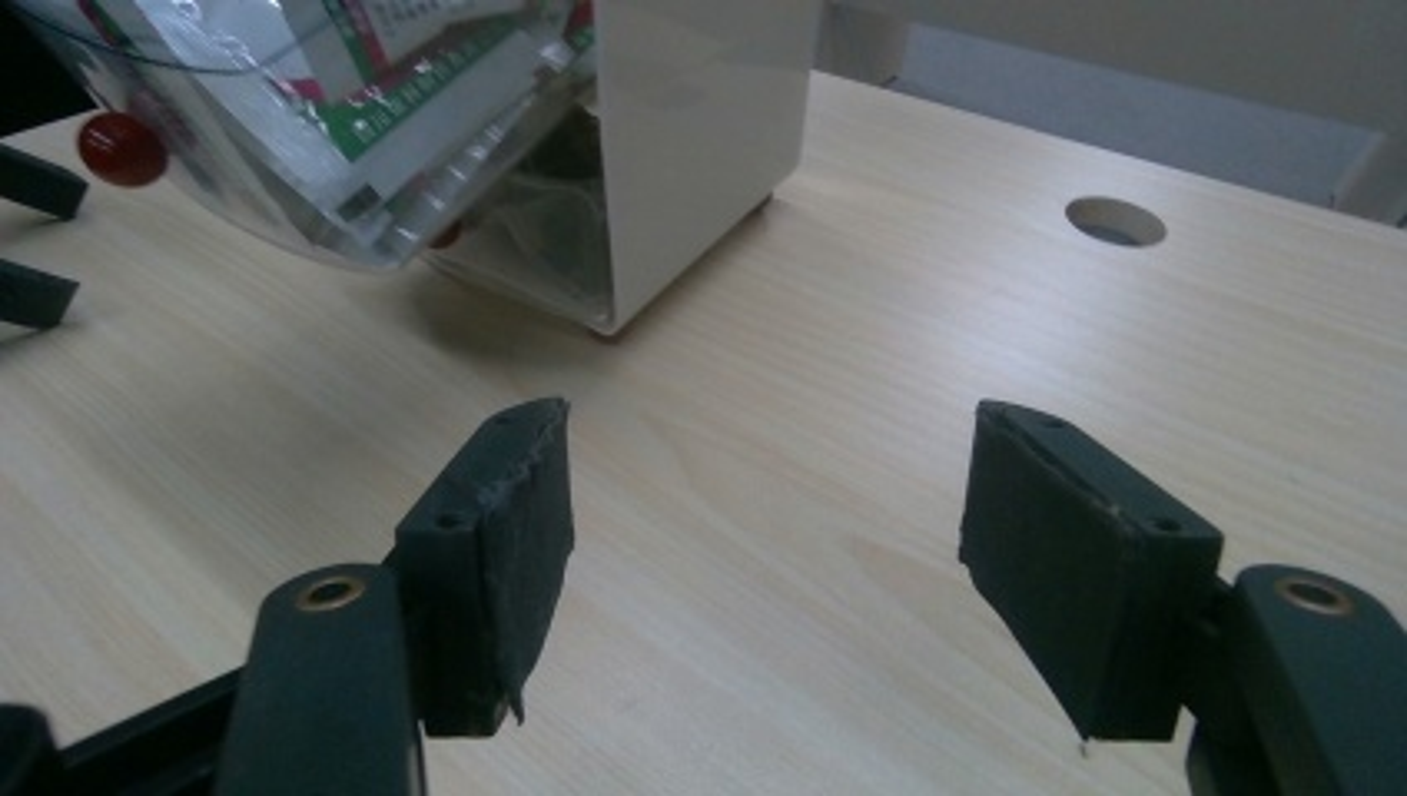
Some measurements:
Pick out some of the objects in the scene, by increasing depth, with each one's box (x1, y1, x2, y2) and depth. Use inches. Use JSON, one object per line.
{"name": "white green packet", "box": [90, 0, 541, 245], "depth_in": 6.5}
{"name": "clear plastic container", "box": [13, 0, 594, 269], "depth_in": 6.5}
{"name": "white box", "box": [431, 0, 820, 335], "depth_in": 10.1}

